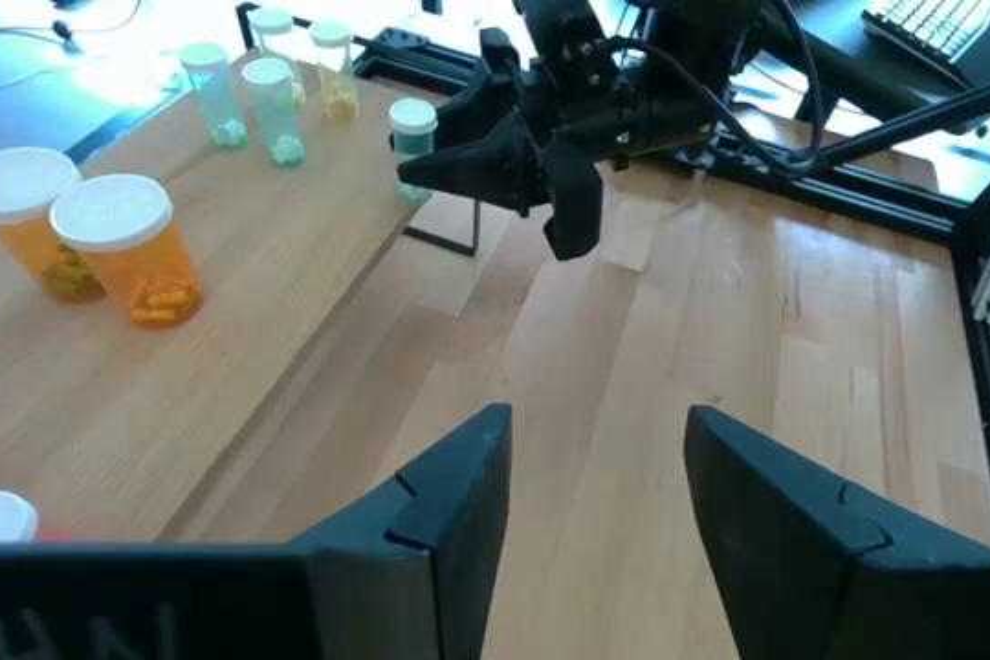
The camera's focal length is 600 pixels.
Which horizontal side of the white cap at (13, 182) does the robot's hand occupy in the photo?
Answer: right
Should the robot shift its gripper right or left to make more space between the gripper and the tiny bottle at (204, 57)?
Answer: right
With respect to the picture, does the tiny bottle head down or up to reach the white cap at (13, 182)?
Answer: down
